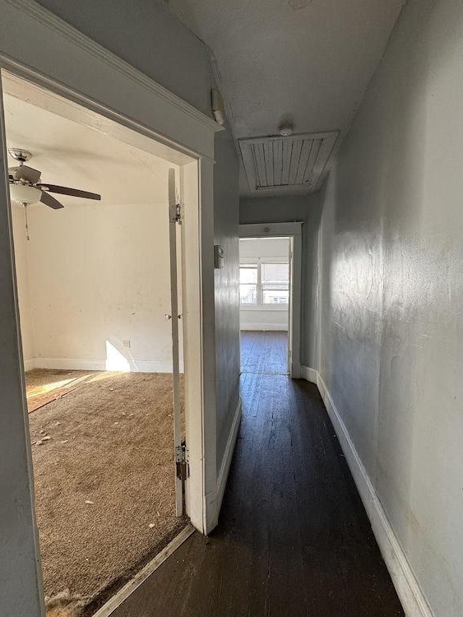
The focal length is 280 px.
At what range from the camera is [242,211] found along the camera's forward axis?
12.7 ft

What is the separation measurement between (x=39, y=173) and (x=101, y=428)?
2374 mm

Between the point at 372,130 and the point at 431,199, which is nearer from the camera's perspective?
the point at 431,199

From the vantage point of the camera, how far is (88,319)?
4527 millimetres

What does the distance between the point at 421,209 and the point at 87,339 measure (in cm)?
473

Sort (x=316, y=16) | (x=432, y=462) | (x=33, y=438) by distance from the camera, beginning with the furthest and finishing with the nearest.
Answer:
(x=33, y=438) > (x=316, y=16) > (x=432, y=462)

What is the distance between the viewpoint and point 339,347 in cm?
243

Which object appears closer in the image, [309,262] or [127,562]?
[127,562]

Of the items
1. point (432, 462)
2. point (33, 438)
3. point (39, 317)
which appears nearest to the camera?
point (432, 462)

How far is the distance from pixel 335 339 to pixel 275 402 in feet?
3.57

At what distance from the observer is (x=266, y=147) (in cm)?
238

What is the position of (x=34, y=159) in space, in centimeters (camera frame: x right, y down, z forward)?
(-187, -143, 273)

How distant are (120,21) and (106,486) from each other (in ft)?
7.98

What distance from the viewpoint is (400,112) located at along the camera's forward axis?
1211mm

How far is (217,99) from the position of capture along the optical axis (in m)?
1.45

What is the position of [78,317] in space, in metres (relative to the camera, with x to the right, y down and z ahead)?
(-2.42, 0.13, 4.54)

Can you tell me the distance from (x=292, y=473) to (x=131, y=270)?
11.5ft

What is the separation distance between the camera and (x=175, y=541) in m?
1.49

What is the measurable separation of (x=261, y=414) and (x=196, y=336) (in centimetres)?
181

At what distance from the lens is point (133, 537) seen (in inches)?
59.8

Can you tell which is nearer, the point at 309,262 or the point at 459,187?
the point at 459,187

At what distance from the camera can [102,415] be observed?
9.80ft

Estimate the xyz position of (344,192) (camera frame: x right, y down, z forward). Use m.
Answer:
(0.92, -0.94, 2.22)
